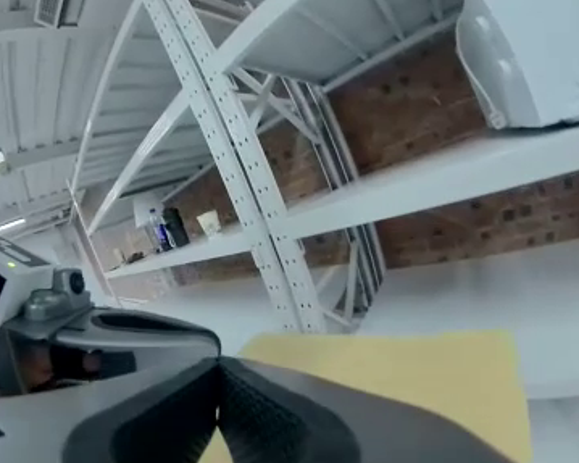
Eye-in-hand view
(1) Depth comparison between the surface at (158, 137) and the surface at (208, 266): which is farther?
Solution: The surface at (208, 266).
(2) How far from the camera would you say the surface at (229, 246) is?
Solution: 67.8 cm.
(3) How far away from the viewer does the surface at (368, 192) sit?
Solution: 45.0 cm.
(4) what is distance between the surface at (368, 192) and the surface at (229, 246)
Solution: 40.2 cm.
